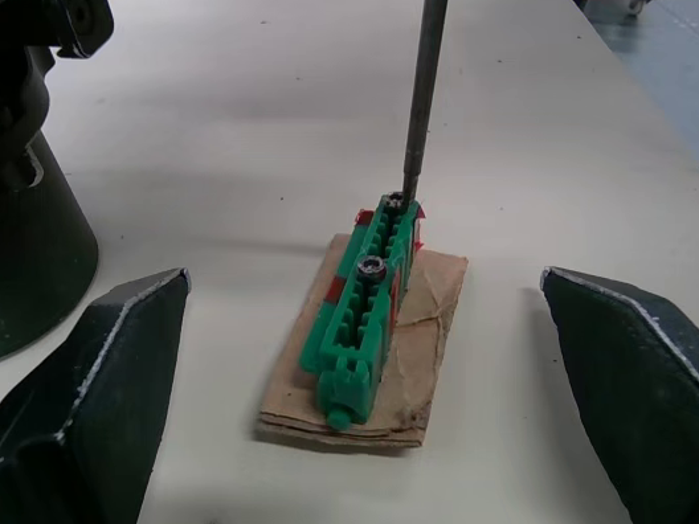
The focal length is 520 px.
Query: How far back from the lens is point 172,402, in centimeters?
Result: 8.9
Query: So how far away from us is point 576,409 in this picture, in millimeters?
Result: 89
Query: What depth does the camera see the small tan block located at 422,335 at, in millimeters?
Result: 94
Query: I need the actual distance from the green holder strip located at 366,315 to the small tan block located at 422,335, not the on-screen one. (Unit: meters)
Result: 0.016
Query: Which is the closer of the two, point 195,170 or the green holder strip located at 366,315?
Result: green holder strip located at 366,315
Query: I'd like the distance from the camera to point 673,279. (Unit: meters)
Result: 0.107
